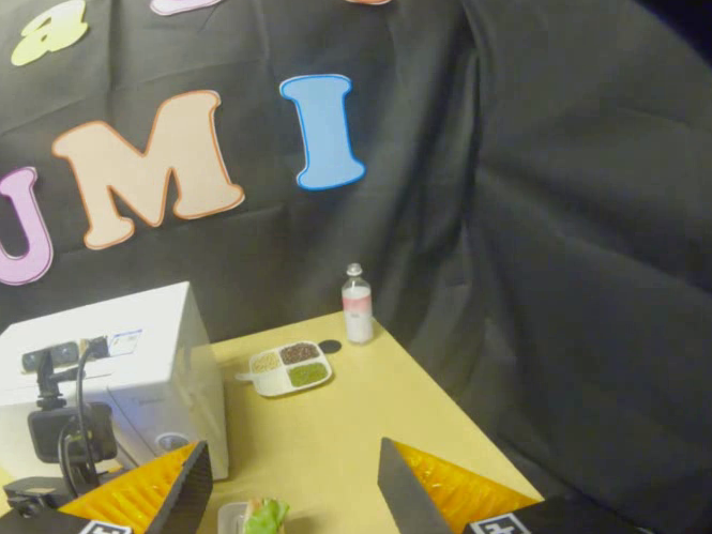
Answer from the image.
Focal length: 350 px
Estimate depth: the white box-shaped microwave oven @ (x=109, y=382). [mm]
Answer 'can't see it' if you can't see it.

286

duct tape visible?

No

